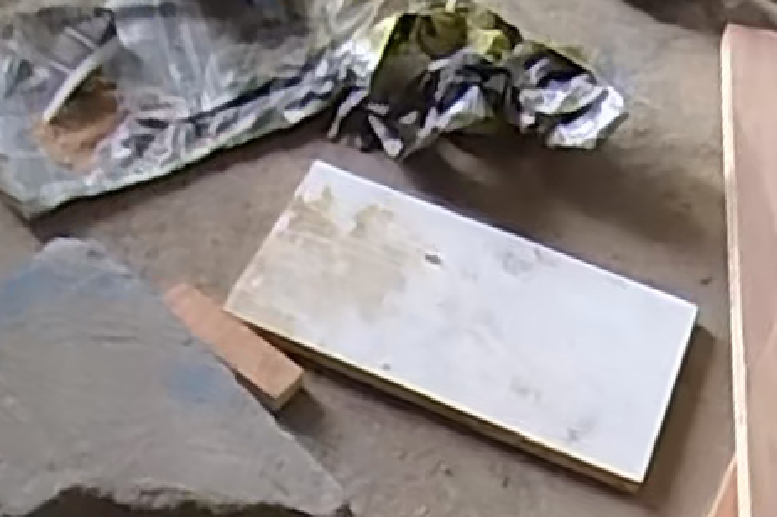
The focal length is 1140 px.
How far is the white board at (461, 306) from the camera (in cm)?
72.2
